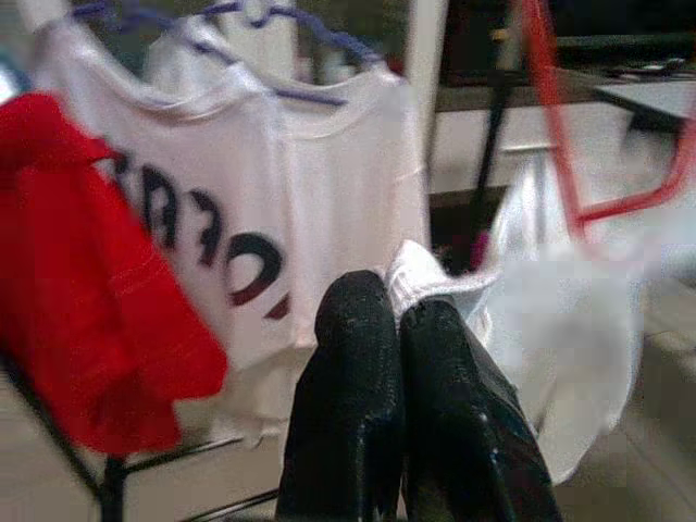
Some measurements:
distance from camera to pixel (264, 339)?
0.527 m
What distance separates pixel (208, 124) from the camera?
0.431 m
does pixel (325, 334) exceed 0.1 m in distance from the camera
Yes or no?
No
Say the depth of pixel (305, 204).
0.430 m
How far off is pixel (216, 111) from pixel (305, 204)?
0.121 m
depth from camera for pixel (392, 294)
0.086 m
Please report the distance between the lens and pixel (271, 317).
0.514 m
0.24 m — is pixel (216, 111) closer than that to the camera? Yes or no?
No
